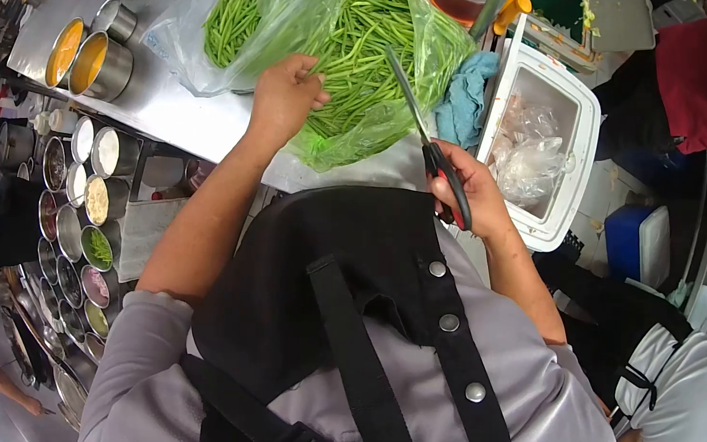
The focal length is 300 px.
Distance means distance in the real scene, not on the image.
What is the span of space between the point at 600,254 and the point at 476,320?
171.4cm

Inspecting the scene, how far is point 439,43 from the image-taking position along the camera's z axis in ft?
1.255

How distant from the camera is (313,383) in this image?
6.26 inches

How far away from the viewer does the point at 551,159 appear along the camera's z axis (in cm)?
58.1

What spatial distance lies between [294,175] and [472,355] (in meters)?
0.381

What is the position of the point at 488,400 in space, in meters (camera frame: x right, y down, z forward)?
(0.087, 0.120, 0.152)

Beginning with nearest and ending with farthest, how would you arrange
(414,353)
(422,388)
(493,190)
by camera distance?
(422,388) → (414,353) → (493,190)

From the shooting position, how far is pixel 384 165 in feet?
1.508

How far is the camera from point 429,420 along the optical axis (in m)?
0.142

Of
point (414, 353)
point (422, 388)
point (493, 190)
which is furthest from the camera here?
point (493, 190)

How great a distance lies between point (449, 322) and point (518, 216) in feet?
1.827

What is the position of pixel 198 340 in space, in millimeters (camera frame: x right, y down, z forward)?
(-116, 93, 187)

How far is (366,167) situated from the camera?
0.460m

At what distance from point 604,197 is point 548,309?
1509 mm

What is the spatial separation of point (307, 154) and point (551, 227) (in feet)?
2.007

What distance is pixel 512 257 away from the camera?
12.79 inches

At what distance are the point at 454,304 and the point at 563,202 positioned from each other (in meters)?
0.608

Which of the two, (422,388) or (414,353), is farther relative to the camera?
(414,353)

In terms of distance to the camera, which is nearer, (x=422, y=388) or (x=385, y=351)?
(x=422, y=388)

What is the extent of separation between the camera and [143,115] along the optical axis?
0.472 meters

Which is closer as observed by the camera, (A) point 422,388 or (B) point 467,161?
(A) point 422,388

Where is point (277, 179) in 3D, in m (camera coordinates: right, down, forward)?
(-0.124, -0.067, 0.464)

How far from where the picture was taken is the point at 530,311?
327mm
